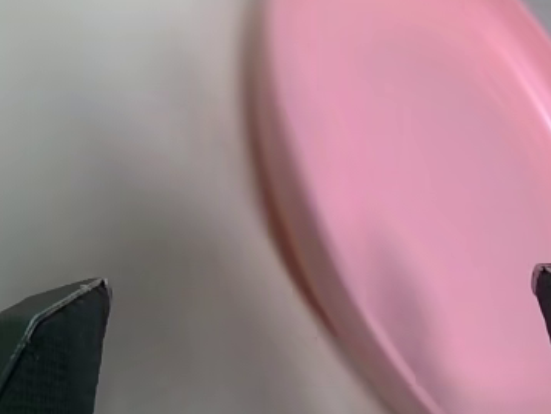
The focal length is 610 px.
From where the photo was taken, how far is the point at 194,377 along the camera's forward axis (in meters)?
0.120

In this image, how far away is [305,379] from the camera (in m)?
0.141

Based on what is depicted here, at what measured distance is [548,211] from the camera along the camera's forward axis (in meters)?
0.266

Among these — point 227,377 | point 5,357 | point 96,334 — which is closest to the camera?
point 5,357

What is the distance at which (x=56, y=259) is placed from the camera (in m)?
0.113

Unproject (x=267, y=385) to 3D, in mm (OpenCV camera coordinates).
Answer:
(-2, 40, 132)

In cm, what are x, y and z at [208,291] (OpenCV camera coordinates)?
(-1.5, 1.9, 13.3)

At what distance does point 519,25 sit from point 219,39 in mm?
157

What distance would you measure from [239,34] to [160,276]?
0.085m

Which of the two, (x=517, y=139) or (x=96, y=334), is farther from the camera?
(x=517, y=139)

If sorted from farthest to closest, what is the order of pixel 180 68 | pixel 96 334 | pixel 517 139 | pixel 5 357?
pixel 517 139
pixel 180 68
pixel 96 334
pixel 5 357

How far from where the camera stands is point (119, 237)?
0.408 feet

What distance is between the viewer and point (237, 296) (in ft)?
0.453

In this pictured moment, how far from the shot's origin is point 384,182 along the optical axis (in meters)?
0.189

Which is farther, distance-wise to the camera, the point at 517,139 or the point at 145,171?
the point at 517,139

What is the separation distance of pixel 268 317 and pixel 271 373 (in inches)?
0.52

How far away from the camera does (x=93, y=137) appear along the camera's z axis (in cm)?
13.3

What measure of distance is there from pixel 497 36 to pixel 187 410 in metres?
0.225

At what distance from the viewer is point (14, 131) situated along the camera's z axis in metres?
0.121

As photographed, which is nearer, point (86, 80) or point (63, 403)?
point (63, 403)

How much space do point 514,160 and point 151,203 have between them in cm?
18.5

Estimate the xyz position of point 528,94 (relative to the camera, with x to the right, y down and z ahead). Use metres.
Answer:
(0.113, -0.050, 0.280)

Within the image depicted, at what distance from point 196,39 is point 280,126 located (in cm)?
3.6
